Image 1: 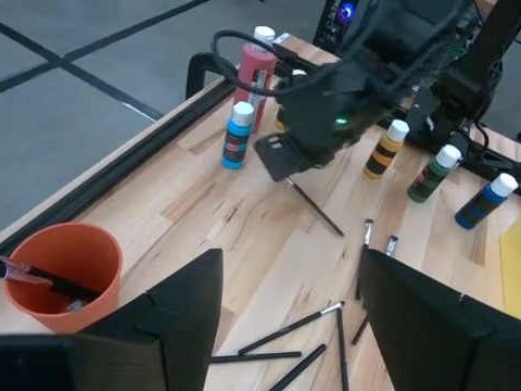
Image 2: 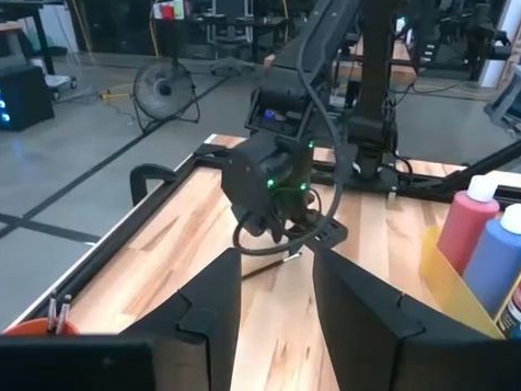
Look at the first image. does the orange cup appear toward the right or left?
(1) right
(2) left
2

